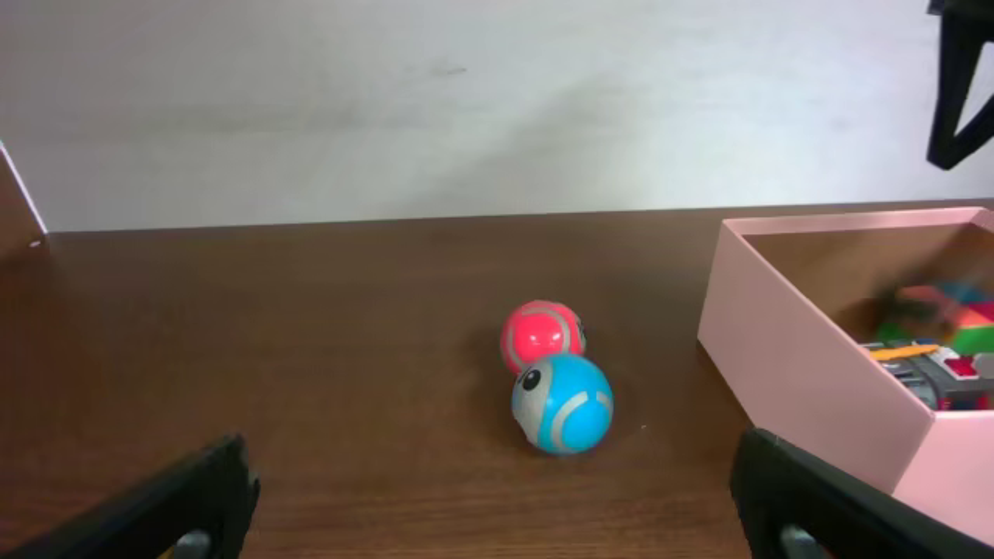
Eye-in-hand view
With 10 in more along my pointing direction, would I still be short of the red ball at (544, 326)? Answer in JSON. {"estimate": false}
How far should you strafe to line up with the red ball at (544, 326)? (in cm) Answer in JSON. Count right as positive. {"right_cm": 3.0}
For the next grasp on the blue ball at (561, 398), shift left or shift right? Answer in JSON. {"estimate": "right"}
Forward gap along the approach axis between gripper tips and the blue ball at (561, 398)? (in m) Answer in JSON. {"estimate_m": 0.149}
